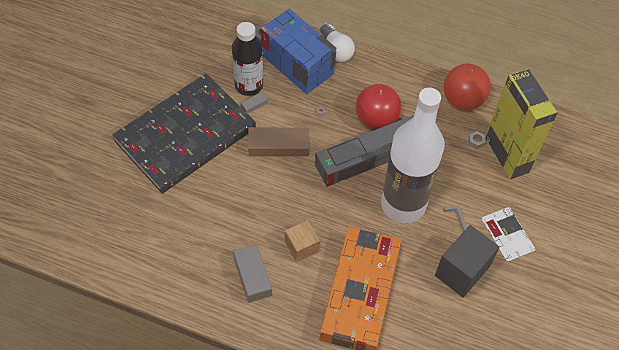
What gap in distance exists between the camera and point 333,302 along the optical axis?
1.322m

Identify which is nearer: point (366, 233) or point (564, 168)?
point (366, 233)

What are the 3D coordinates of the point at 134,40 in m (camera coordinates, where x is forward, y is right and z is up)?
(1.614, -0.321, 0.248)

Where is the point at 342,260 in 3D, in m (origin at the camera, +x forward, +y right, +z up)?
(1.358, 0.051, -0.133)

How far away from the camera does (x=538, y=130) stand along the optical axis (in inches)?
53.68

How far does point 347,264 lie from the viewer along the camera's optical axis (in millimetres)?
1355

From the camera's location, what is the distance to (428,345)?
133.0cm

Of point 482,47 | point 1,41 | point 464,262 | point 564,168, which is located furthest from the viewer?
point 482,47

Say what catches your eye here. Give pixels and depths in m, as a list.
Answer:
- nut (479,137): 1.518 m

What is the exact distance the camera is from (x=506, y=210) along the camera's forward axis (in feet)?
4.764

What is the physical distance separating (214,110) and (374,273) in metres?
0.409

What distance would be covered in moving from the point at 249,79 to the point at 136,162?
0.240m

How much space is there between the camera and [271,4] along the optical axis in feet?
9.114

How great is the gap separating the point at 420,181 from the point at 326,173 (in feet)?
0.589

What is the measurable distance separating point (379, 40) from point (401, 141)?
4.889 ft

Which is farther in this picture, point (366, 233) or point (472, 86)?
point (472, 86)

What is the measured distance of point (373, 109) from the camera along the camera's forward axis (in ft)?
4.830

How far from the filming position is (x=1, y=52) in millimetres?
1592
